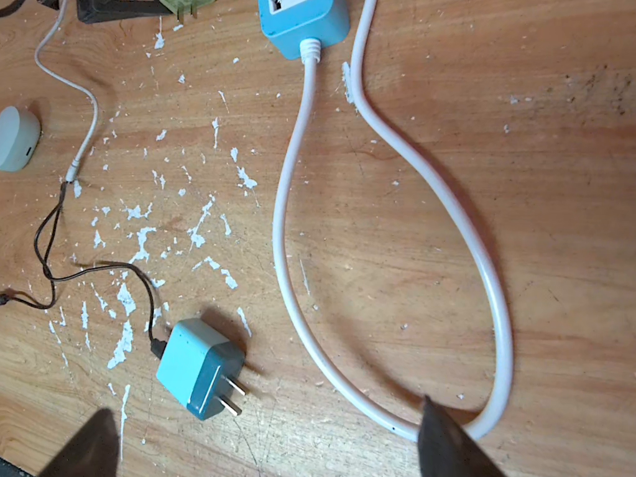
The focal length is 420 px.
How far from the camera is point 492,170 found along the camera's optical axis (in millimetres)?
229

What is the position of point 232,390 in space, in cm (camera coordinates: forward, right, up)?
(27.7, -5.8, -9.0)

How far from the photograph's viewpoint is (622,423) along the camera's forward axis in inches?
8.17

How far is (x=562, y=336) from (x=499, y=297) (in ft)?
0.100

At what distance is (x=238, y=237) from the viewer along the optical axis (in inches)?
11.22

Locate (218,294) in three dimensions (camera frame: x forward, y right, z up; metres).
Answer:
(0.289, -0.071, -0.035)

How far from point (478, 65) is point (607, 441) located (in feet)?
0.580

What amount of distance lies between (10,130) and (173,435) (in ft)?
0.969

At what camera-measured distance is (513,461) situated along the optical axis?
0.222 metres

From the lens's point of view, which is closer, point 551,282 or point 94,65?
point 551,282

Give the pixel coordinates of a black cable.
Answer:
(44, 247)

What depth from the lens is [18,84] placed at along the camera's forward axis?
1.290ft

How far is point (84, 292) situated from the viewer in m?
0.337

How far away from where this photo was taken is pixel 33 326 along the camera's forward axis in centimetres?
35.9

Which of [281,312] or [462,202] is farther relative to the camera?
[281,312]

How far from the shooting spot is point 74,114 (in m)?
0.357

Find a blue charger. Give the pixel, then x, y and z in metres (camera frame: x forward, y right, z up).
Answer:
[200, 369], at (0.258, -0.074, -0.073)

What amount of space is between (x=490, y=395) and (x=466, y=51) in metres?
0.168
